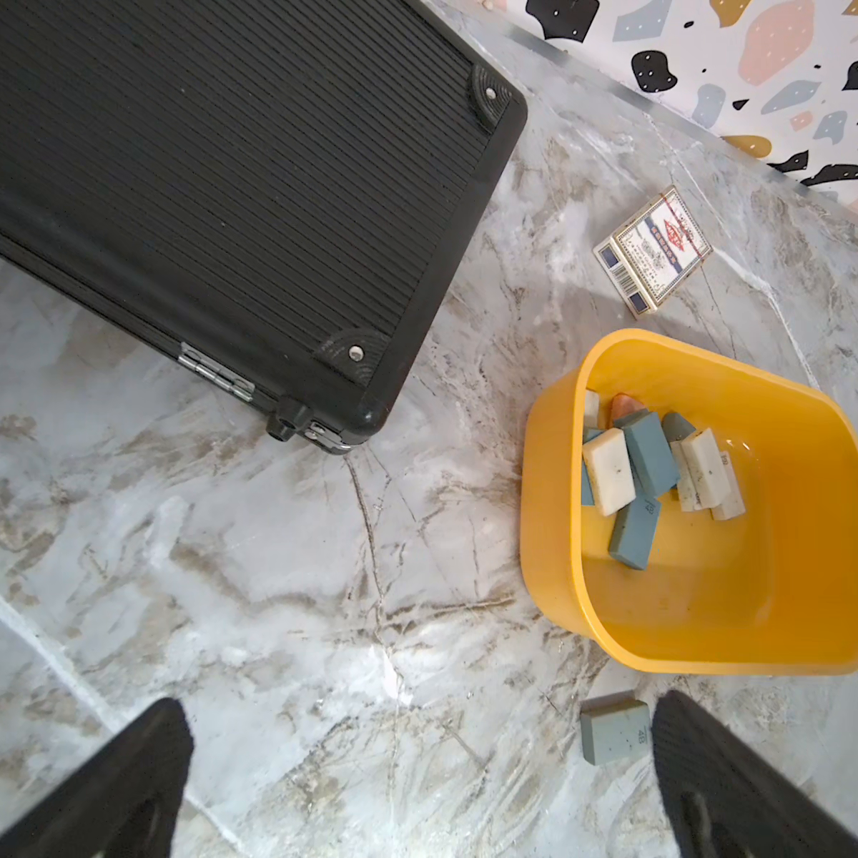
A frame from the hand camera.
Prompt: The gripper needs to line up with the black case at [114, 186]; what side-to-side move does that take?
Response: 11.2 cm to the left

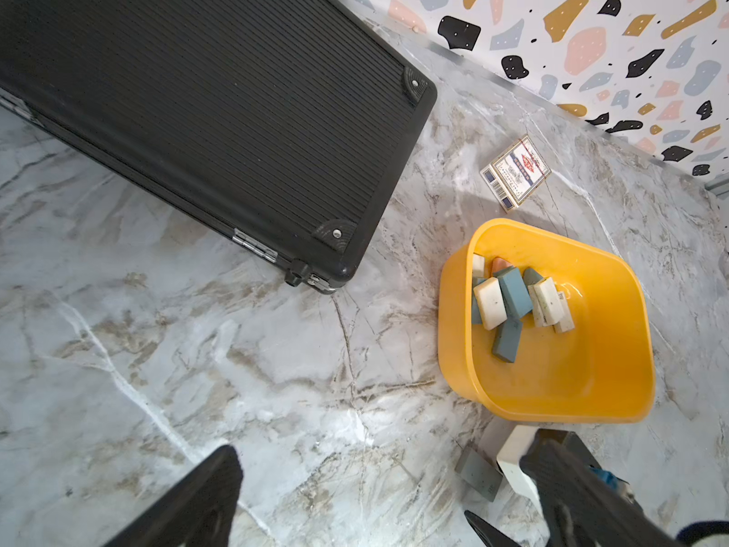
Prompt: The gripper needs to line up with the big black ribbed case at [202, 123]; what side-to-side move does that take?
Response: 12.0 cm to the left

